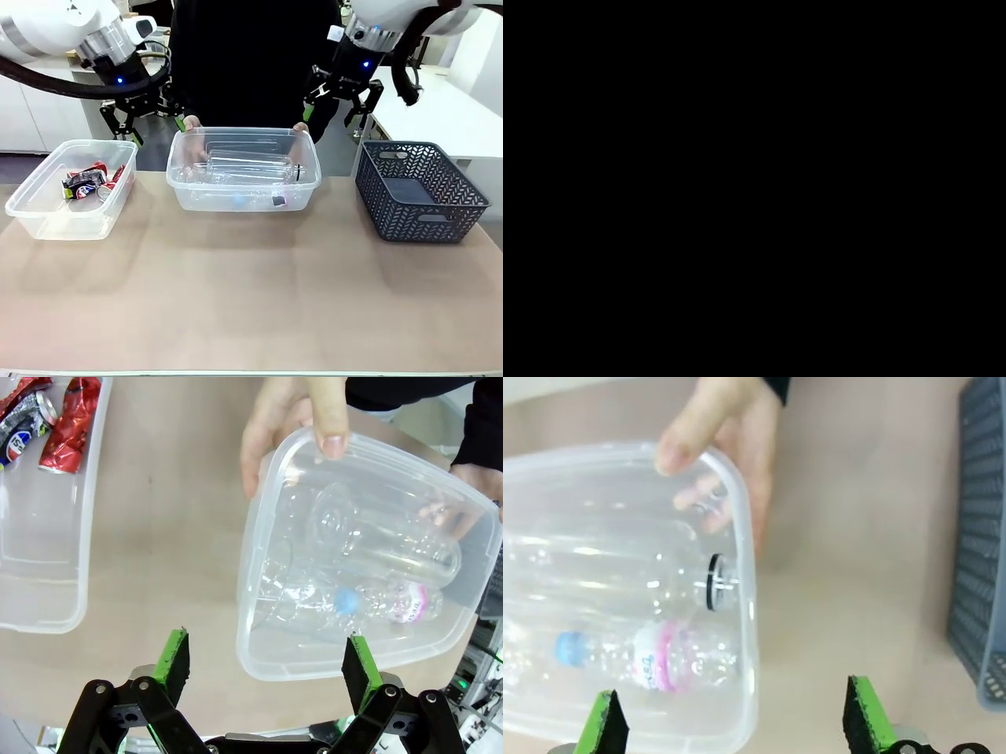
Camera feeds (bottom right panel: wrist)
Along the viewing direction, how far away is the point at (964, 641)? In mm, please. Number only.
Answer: 339
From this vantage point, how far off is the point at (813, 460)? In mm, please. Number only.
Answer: 387
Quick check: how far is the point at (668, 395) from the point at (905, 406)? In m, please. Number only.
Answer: 0.244
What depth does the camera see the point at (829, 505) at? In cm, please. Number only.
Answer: 39.2
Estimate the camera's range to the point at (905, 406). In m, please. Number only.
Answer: 0.367
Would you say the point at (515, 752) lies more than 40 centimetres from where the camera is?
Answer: Yep
